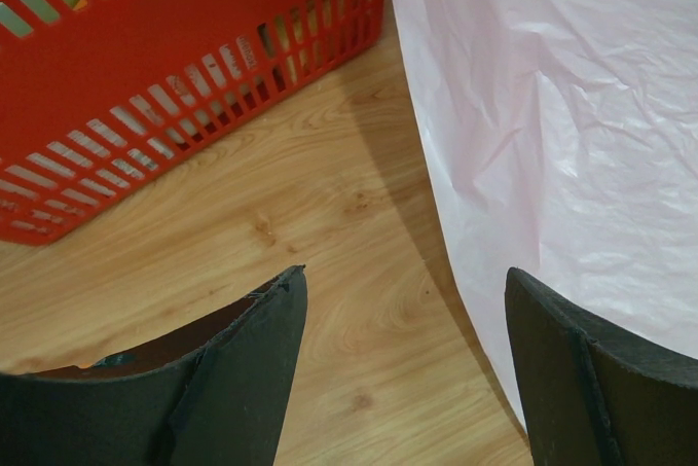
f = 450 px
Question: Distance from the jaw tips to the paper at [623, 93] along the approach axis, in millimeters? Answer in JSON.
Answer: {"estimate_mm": 299}

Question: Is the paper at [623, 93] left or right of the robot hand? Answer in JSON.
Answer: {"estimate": "right"}

